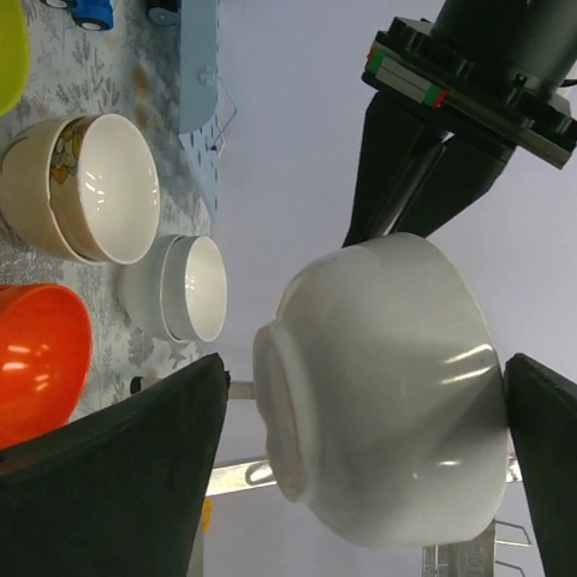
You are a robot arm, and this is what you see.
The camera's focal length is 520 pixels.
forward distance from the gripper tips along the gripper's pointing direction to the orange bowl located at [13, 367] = 10 cm
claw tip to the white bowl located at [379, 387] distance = 2 cm
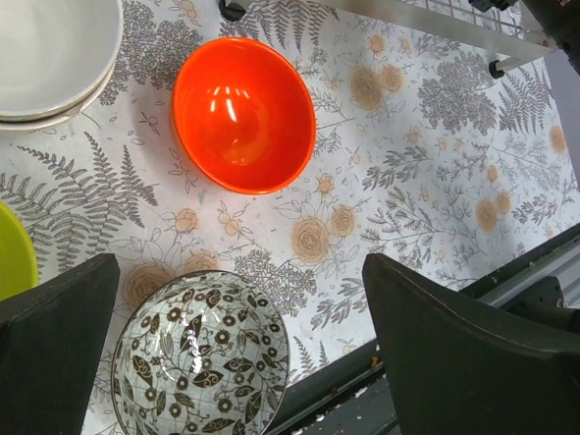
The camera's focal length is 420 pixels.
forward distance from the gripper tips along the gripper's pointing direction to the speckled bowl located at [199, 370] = 2 cm
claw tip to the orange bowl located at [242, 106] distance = 20 cm
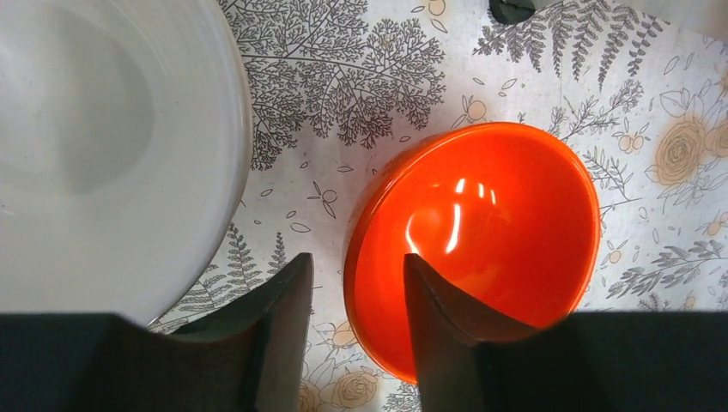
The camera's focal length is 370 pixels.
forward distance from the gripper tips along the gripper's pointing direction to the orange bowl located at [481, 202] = 3 cm
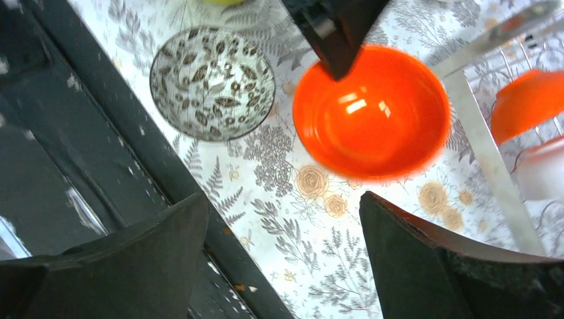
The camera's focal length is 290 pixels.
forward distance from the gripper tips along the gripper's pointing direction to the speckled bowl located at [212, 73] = 20 cm
